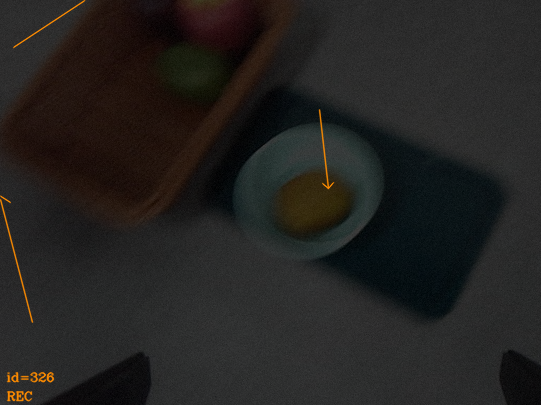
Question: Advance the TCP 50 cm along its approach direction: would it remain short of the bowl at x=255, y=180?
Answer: No

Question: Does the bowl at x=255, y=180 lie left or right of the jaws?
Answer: left

